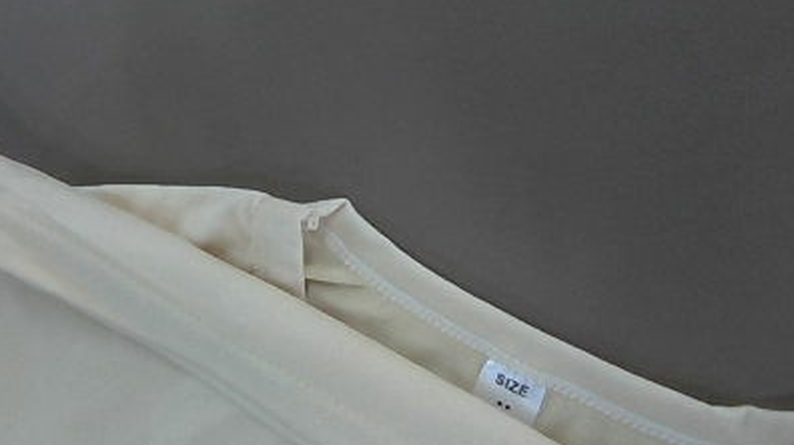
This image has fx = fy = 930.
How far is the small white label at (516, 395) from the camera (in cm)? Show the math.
True size ~ 2.0 cm
Edges: (480, 377), (539, 407)
Size in the image = sqrt((539 - 480)**2 + (407 - 377)**2) = 66 px
Distance from the camera = focal length * true size / size in the image = 930 * 2.0 / 66 = 28.2 cm
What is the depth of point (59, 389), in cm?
33.9
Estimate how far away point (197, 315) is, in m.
0.315
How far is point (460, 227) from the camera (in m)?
0.293
